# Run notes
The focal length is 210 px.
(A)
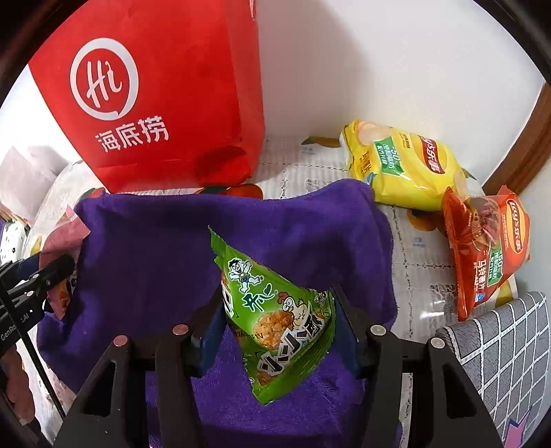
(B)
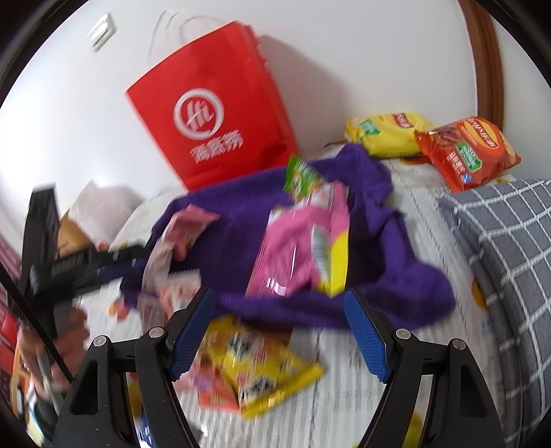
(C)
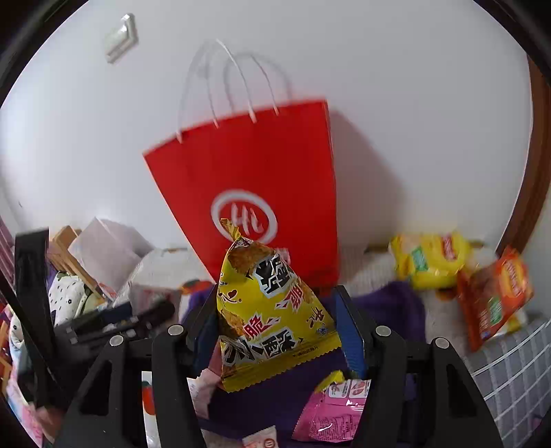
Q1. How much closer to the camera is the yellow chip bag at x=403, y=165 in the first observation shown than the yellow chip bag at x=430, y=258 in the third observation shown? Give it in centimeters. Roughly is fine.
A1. 10

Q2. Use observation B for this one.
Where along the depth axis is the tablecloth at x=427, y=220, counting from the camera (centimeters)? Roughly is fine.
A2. 19

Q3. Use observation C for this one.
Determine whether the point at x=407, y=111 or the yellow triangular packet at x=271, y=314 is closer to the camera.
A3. yellow triangular packet at x=271, y=314

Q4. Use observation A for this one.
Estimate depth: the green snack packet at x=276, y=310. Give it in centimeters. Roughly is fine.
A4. 8

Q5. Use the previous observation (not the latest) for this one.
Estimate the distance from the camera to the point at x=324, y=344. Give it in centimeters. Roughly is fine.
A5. 15

